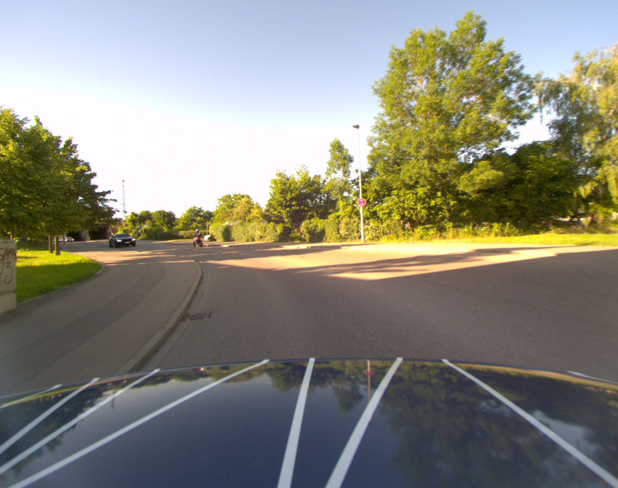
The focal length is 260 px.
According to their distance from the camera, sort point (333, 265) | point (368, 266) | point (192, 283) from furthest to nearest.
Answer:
point (333, 265)
point (368, 266)
point (192, 283)

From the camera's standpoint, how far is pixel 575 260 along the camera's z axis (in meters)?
8.28

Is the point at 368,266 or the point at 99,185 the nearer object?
the point at 368,266

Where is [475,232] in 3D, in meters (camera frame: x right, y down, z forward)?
(11.27, -0.79, 17.23)

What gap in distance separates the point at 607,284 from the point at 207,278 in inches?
426

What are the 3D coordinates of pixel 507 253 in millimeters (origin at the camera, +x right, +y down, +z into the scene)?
(7735, 370, 9959)

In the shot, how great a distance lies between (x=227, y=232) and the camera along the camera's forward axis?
31.5 m

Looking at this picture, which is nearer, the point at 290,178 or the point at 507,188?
the point at 507,188

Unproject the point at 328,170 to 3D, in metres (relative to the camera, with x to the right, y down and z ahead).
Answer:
(1.56, -5.61, 19.46)

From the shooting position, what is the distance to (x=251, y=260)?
13717 mm

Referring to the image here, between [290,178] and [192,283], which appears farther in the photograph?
[290,178]

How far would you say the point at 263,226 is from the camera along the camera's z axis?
27.4 meters

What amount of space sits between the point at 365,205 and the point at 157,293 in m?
15.0

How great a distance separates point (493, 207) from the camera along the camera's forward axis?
59.5 ft

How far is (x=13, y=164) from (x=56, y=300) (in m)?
9.31

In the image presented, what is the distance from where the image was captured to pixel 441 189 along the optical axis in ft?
56.6

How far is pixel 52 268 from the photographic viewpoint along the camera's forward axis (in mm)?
10796

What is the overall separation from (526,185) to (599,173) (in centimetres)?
339

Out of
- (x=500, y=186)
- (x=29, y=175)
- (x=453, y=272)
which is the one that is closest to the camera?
(x=453, y=272)

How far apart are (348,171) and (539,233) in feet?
44.8

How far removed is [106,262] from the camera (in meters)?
14.7

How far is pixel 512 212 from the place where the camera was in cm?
1768

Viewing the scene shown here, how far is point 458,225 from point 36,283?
2109 cm
